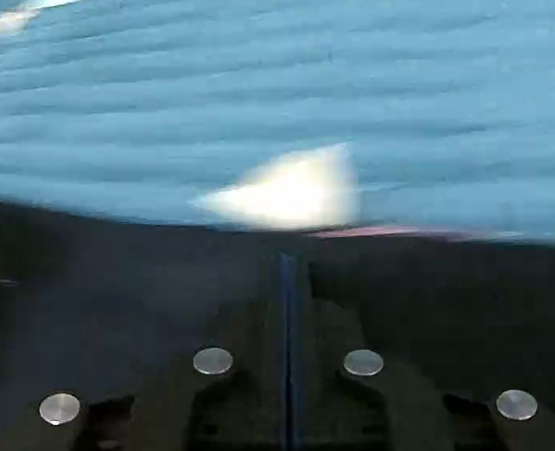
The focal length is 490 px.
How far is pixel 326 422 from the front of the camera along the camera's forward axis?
0.076m

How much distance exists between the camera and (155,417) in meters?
0.072

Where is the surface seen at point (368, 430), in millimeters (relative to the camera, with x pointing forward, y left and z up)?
(75, -15, -34)

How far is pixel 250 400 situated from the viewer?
81mm

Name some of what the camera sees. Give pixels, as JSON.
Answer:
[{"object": "teal patterned cover", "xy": [402, 73]}]

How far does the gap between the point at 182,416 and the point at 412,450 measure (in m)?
0.035

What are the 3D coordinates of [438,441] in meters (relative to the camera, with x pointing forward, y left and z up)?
(0.066, -0.024, -0.033)

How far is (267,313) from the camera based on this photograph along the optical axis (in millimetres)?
102

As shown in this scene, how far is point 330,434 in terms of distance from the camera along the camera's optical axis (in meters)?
0.073

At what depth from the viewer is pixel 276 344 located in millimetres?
93

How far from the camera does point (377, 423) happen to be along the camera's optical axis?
0.075 m

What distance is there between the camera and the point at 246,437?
7.3 centimetres
